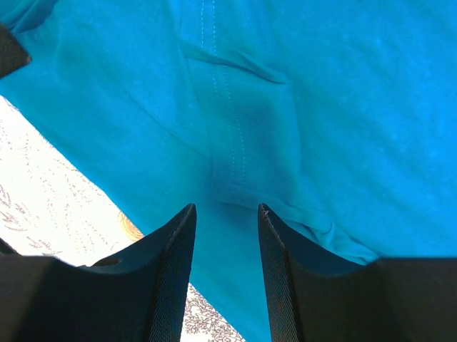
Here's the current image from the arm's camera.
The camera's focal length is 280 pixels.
Does the hand's line of travel pass the teal t-shirt located at 311,108 at a distance of 2.6 centimeters or less? Answer yes or no.
no
How far away along the pointing direction is the teal t-shirt located at 311,108 from the gripper fingertips? [cm] Digits only.
4.2
